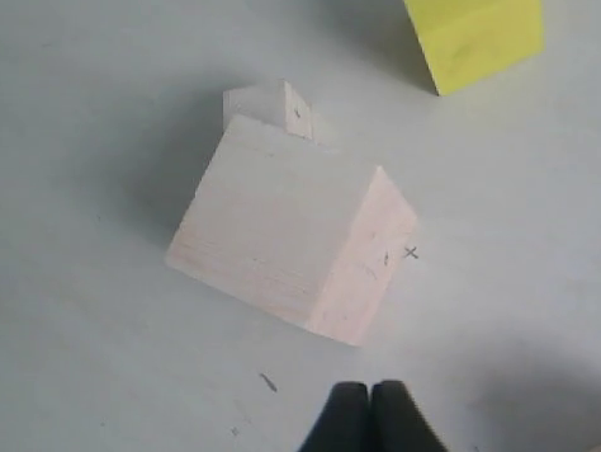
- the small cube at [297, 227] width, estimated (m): 0.11
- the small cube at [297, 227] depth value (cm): 27
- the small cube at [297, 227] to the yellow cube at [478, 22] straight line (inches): 5
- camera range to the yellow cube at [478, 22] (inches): 12
